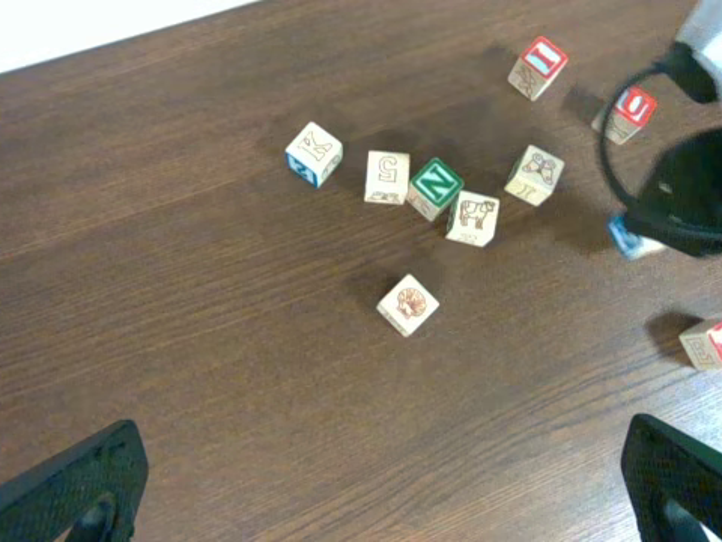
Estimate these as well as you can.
### Now find how far the point at (414, 92) is from the point at (80, 101).
(A) 52.7 cm (B) 26.5 cm (C) 104.8 cm
(B)

### Which one is closer up, the point at (388, 478) or the point at (80, 101)?
(A) the point at (388, 478) (B) the point at (80, 101)
(A)

### Depth of the point at (414, 92) from the viewer?
(A) 40.6 cm (B) 78.0 cm
(A)

### Could you estimate how far the point at (557, 494) is from the camera?
(A) 4.8 cm (B) 9.2 cm (C) 17.7 cm (D) 33.8 cm
(D)

### How far is the point at (51, 250) to the point at (388, 478)?
(A) 18.8 cm (B) 29.3 cm
(B)

### depth of the point at (256, 119)
(A) 80.6 cm (B) 19.4 cm (C) 39.5 cm
(C)

### Please estimate how far the point at (557, 494) lies from the point at (599, 292).
(A) 28.6 cm (B) 15.4 cm (C) 53.3 cm
(B)

### What's the range from the camera to the point at (599, 292)?
(A) 273.2 cm (B) 72.4 cm (C) 37.3 cm (D) 140.7 cm
(C)

